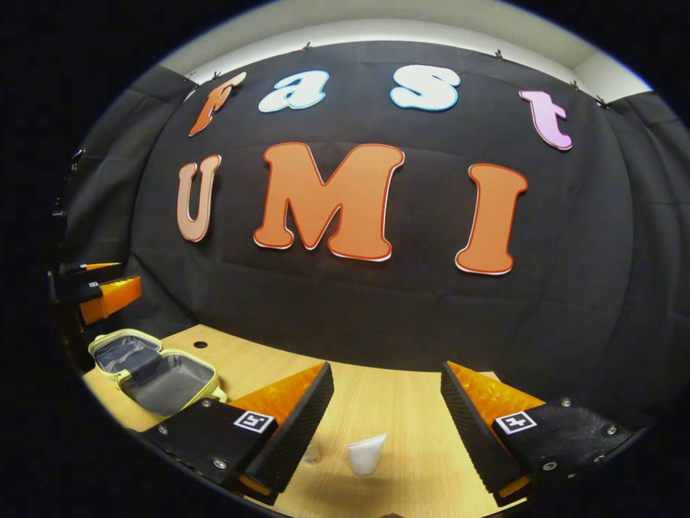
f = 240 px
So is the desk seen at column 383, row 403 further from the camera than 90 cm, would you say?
no
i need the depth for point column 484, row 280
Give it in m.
approximately 0.528 m
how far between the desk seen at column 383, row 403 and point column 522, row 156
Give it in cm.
approximately 84.5 cm
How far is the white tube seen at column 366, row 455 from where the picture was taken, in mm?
approximately 211 mm
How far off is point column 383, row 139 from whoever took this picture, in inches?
approximately 20.8 in
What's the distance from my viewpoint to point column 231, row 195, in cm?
approximately 63.3 cm
